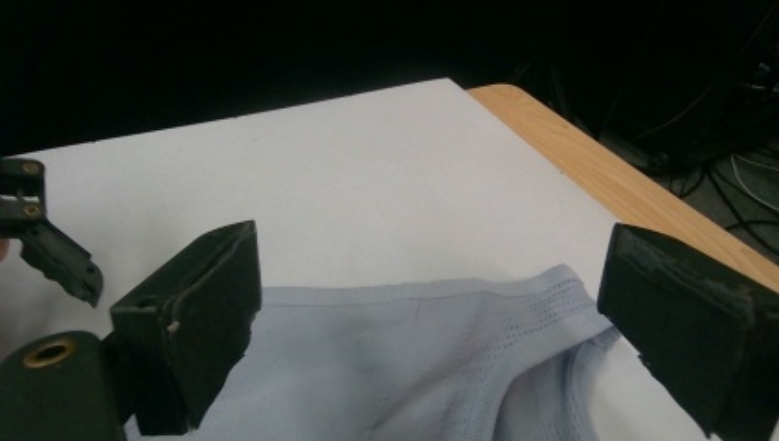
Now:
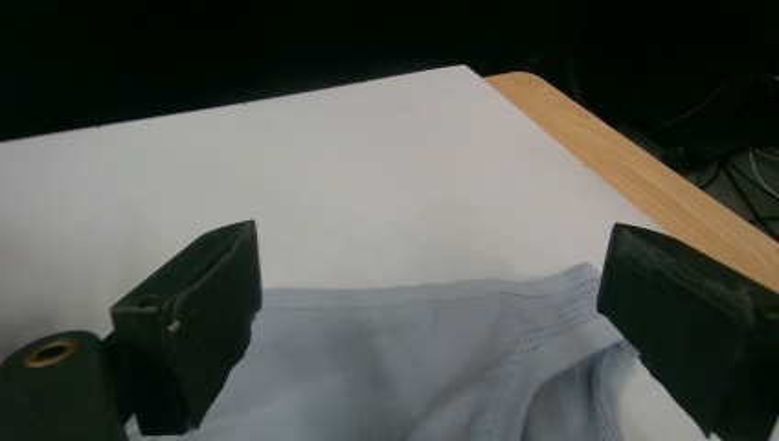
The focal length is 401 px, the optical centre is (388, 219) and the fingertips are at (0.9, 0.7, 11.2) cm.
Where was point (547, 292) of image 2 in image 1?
[525, 292]
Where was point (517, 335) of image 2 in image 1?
[494, 331]
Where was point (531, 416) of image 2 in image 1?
[507, 406]
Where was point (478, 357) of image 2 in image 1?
[456, 351]
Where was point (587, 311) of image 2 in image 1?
[561, 310]
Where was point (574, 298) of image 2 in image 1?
[550, 298]
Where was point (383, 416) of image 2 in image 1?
[363, 401]
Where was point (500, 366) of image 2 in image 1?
[478, 360]
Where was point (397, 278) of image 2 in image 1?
[384, 279]
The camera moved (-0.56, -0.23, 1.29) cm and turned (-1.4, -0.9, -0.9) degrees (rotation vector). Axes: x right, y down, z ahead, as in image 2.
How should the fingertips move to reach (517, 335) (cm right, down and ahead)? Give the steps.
In image 1: (494, 331)
Lens distortion: small
With the camera's turn undone = (494, 331) rotated by (1.4, 0.9, 0.9) degrees = (498, 323)
Parallax in x = 498 - 517 = -19 px
Pixels from centre = 498 - 388 = 110 px
Depth = (focal length × move right - pixels from centre × move ahead) / parallax = (401 × (-0.56) - 110 × 1.29) / (-19) = (-224.56 - 141.9) / (-19) = -366.46 / (-19) = 19.3 cm
Right of the camera = (x - centre x) × depth / focal length = (517 - 388) × 19.3 / 401 = 6.2 cm
Down from the camera = (y - centre y) × depth / focal length = (335 - 219) × 19.3 / 401 = 5.6 cm
Offset = (right, down, depth) - fingertips = (6.2, 5.6, 19.3) - (0.9, 0.7, 11.2) = (5.3, 4.9, 8.1) cm
Would closing now pinch that exact spot? no
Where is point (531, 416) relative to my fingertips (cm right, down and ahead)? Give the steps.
In image 1: (507, 406)
Lens distortion: small
With the camera's turn undone = (507, 406) rotated by (1.4, 0.9, 0.9) degrees = (510, 397)
Parallax in x = 510 - 531 = -21 px
Pixels from centre = 510 - 388 = 122 px
Depth = (focal length × move right - pixels from centre × move ahead) / parallax = (401 × (-0.56) - 122 × 1.29) / (-21) = (-224.56 - 157.38) / (-21) = -381.94 / (-21) = 18.2 cm
Right of the camera = (x - centre x) × depth / focal length = (531 - 388) × 18.2 / 401 = 6.5 cm
Down from the camera = (y - centre y) × depth / focal length = (416 - 219) × 18.2 / 401 = 8.9 cm
Offset = (right, down, depth) - fingertips = (6.5, 8.9, 18.2) - (0.9, 0.7, 11.2) = (5.6, 8.2, 7.0) cm
Would closing now pinch that exact spot? no
